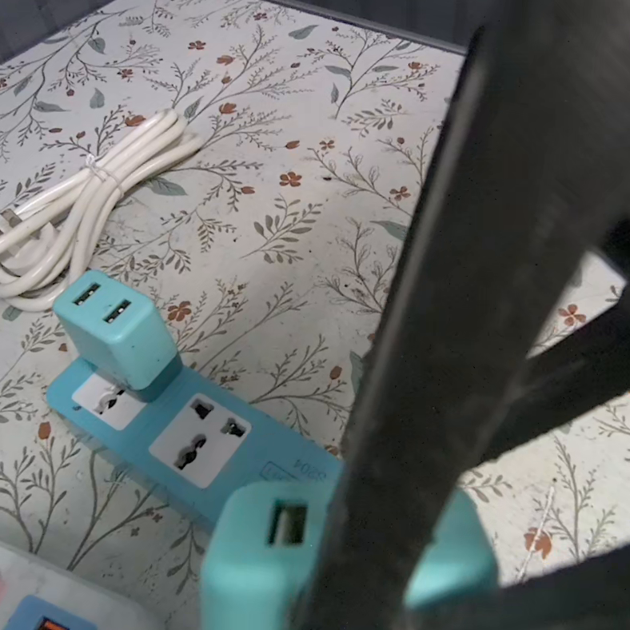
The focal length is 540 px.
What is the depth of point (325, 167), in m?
0.391
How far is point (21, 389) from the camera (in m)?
0.291
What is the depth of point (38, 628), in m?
0.196
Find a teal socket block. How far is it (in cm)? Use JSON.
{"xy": [117, 329], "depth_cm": 21.5}
